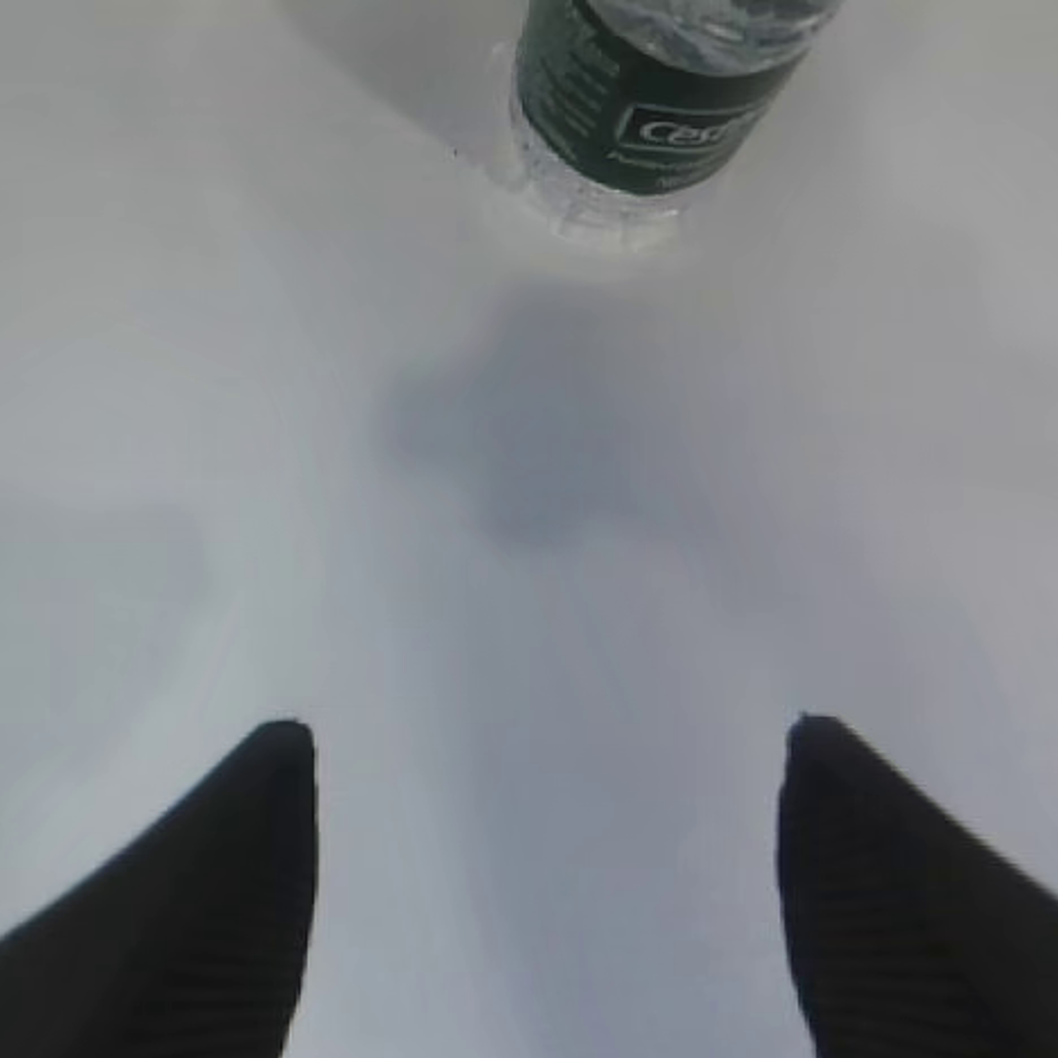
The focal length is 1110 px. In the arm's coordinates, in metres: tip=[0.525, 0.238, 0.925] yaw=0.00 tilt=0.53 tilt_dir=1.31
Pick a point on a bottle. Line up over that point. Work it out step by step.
Bottle: at (636, 96)
Where the gripper would land: (454, 732)
Error right in the image ≈ 0.025 m
Error up in the image ≈ 0.114 m
Image right, in the arm's axes = (cos(yaw), sin(yaw)) = (cos(0.00), sin(0.00)) = (1.000, 0.000)
Image up, in the arm's axes = (-sin(yaw), cos(yaw)) = (0.000, 1.000)
Move = error right · image right + error up · image up = 0.025 · (1.000, 0.000) + 0.114 · (0.000, 1.000) = (0.025, 0.114) m
Target = tip + move = (0.525, 0.238) + (0.025, 0.114) = (0.550, 0.352) m
Distance to move = √(0.025² + 0.114²) = 0.117 m
Lined up before the move (within 0.02 m)? 0.117 ≥ 0.02, so no
